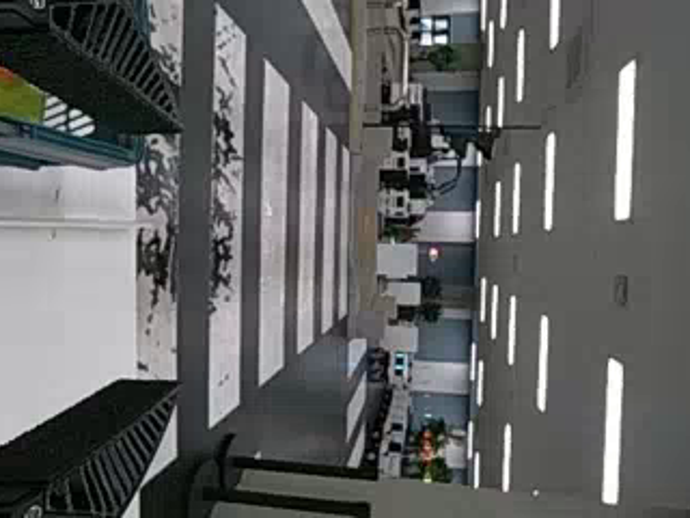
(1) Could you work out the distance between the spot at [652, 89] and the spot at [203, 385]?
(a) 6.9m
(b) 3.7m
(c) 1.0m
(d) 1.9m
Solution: b
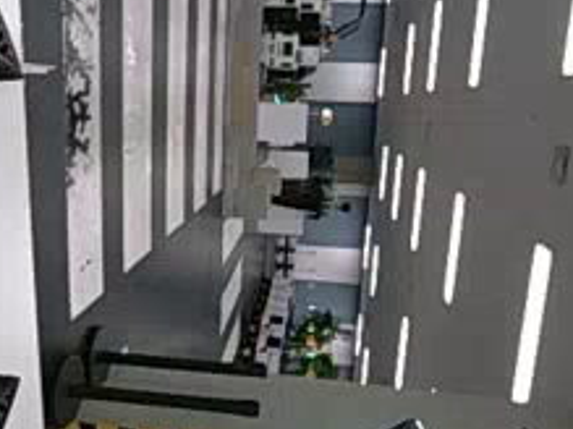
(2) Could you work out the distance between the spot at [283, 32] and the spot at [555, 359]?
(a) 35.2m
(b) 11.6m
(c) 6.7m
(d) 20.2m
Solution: c
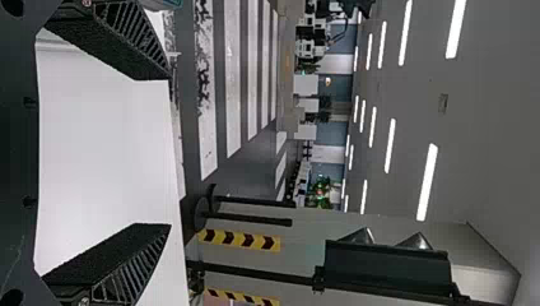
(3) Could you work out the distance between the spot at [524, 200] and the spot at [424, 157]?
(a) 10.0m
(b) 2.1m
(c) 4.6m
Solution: b
